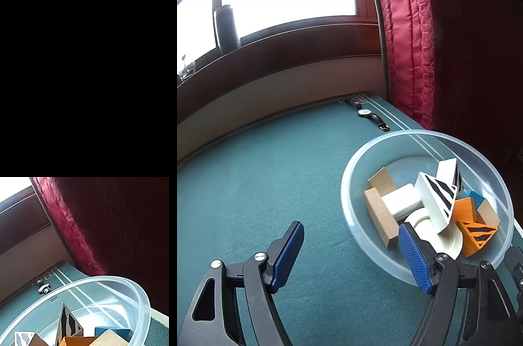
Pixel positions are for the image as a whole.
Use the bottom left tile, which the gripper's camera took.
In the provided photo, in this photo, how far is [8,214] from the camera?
0.577 meters

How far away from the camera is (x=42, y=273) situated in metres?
0.625

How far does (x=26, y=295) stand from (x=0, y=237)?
0.207 m

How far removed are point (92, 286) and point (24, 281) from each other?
375 millimetres

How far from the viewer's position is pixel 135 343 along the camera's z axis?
0.470 ft

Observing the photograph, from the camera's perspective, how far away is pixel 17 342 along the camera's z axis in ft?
0.637

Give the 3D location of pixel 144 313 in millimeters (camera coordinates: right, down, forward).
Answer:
(55, 48, 172)

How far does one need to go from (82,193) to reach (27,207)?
29.1 cm

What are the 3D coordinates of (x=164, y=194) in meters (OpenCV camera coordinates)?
(0.157, -0.151, 0.386)

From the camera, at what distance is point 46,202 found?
1.625 ft

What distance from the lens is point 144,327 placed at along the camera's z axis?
0.513 feet

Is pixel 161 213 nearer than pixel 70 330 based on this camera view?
No

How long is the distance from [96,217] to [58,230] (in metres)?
0.189

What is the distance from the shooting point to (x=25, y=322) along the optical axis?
11.93 inches

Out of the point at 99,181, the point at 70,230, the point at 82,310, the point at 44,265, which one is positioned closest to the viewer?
the point at 82,310

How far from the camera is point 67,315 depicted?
223mm

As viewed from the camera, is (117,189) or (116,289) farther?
(117,189)
